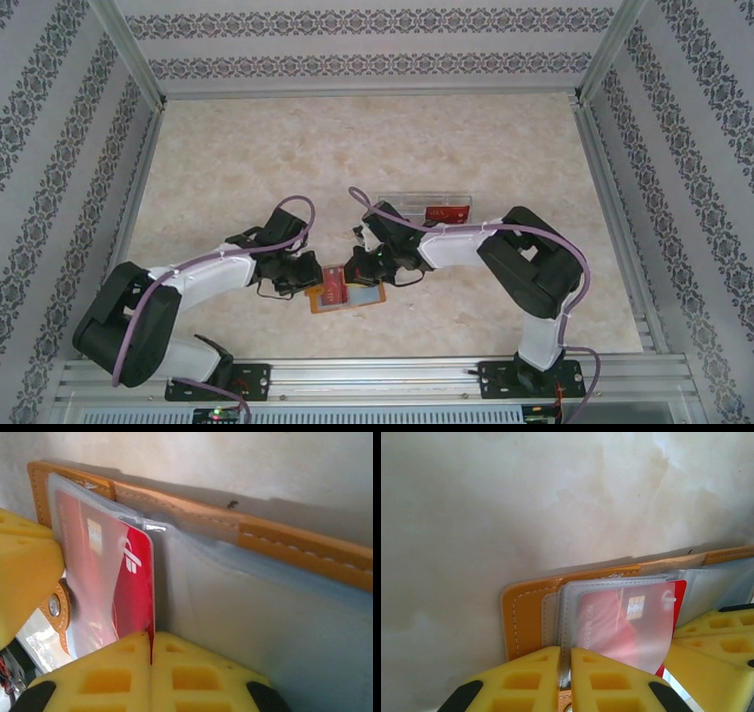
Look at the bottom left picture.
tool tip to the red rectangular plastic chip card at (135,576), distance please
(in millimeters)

24 mm.

